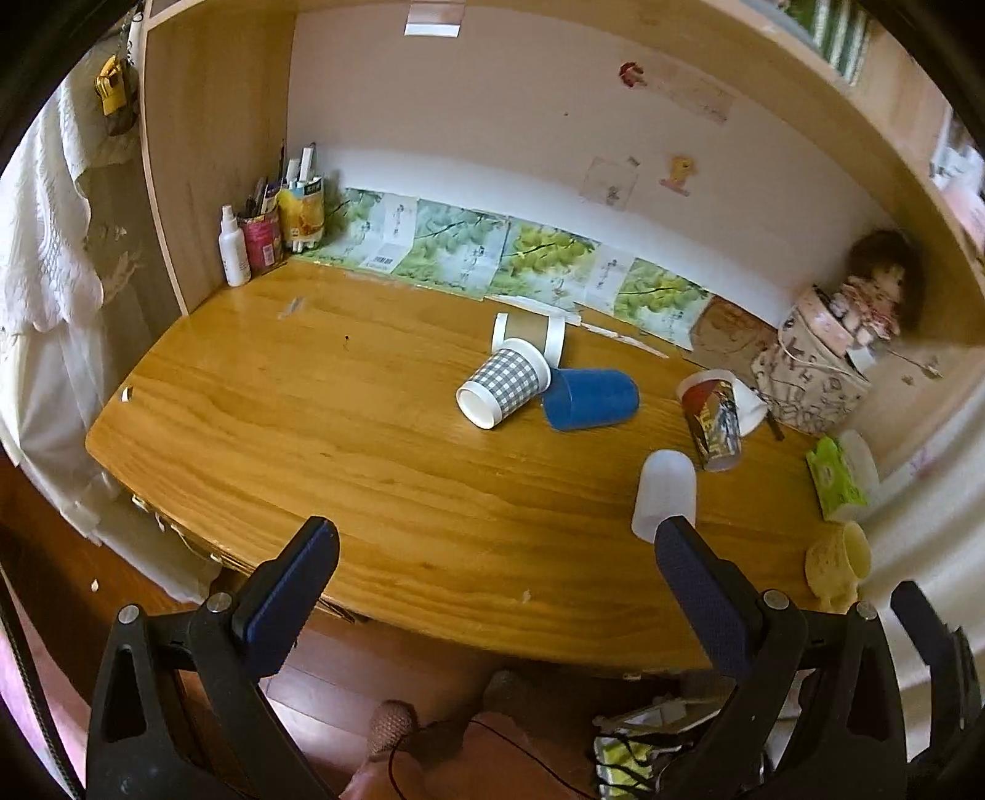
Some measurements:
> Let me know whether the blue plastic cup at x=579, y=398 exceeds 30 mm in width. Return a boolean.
true
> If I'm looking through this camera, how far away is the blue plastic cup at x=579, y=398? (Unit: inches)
approximately 15.4 in
